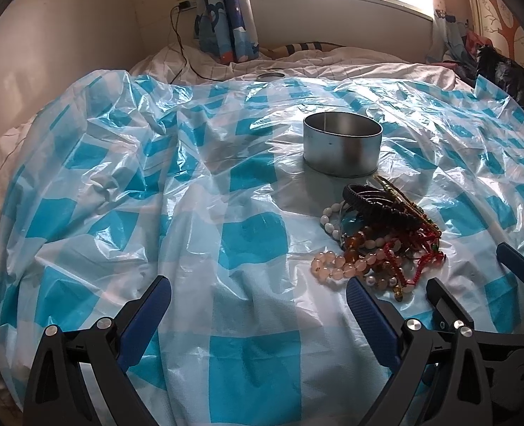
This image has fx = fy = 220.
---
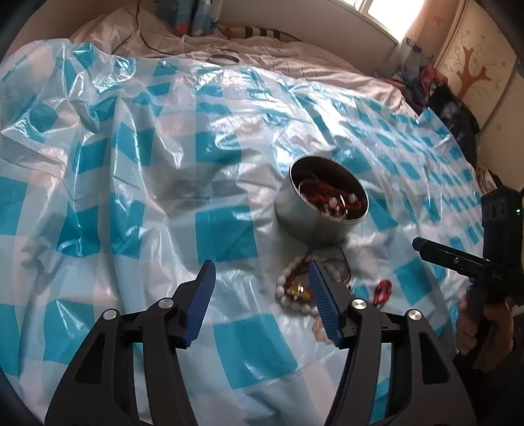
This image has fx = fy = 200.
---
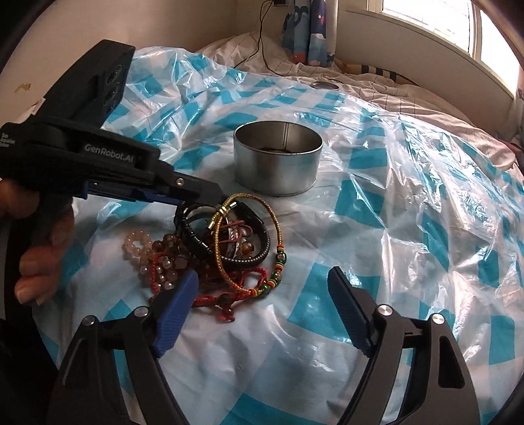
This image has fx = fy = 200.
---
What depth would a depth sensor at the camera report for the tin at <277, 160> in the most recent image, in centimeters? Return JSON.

{"answer_cm": 18.1}

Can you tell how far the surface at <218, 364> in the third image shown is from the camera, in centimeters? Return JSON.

{"answer_cm": 9.7}

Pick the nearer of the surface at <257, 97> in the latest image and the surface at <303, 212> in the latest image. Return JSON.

{"answer": "surface at <303, 212> in the latest image"}

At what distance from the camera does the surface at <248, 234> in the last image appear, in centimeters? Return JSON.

{"answer_cm": 17.0}

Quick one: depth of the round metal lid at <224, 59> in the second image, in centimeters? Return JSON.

{"answer_cm": 49.4}

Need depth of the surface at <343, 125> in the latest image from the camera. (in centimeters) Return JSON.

{"answer_cm": 34.6}

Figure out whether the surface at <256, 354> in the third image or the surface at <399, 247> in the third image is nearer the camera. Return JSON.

{"answer": "surface at <256, 354> in the third image"}

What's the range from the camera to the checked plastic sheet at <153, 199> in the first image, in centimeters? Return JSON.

{"answer_cm": 24.1}

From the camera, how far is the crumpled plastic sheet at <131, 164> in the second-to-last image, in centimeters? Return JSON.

{"answer_cm": 17.7}

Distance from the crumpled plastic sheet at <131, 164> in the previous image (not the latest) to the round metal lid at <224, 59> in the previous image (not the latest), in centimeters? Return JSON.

{"answer_cm": 53.7}

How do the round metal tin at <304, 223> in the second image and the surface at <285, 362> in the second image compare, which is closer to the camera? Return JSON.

{"answer": "surface at <285, 362> in the second image"}

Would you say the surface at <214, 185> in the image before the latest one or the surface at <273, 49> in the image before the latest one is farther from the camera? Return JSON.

{"answer": "surface at <273, 49> in the image before the latest one"}

